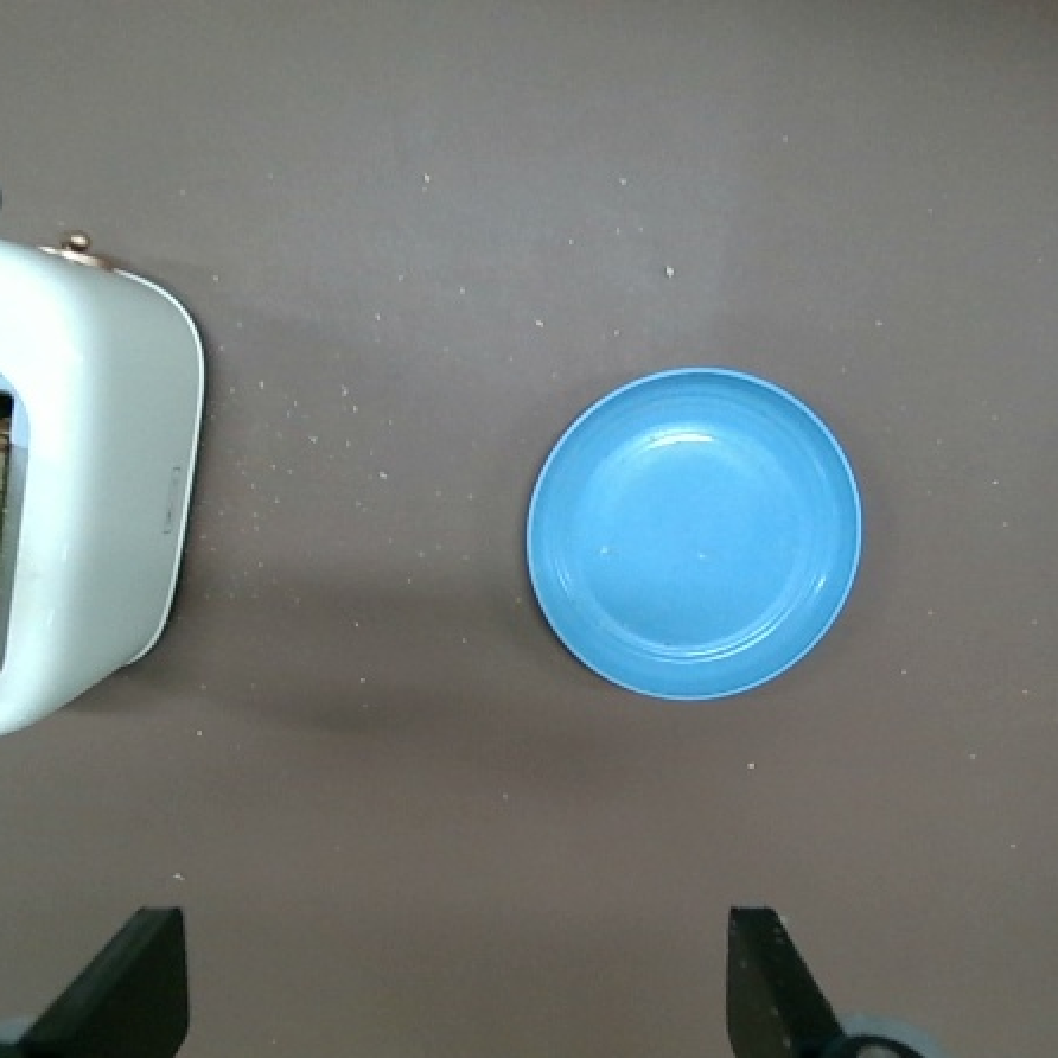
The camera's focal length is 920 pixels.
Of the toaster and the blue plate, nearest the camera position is the toaster.
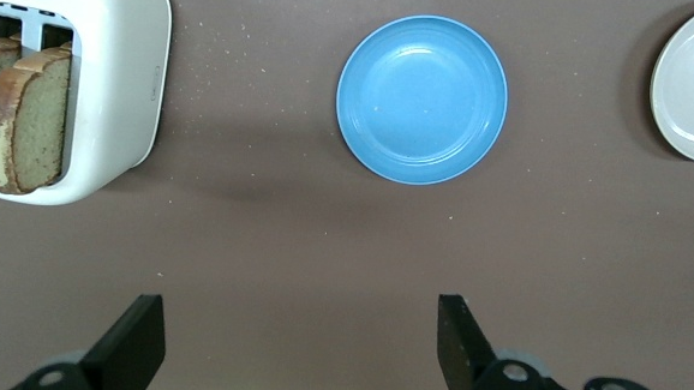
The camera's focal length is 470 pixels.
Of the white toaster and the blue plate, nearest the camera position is the white toaster.
